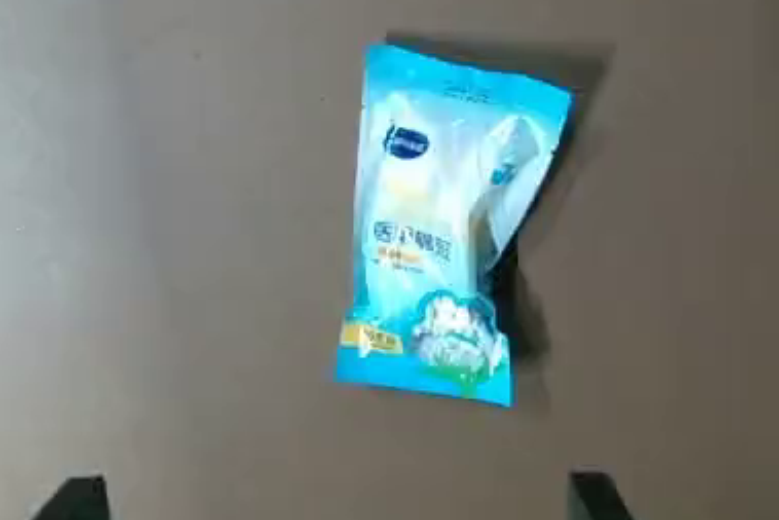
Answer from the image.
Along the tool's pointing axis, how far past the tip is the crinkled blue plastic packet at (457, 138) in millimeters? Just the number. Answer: 220
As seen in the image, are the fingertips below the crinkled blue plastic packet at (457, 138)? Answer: yes
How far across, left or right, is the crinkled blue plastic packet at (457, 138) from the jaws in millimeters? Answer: right: 39
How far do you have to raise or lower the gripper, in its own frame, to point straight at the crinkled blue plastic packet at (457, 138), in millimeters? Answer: up: 60
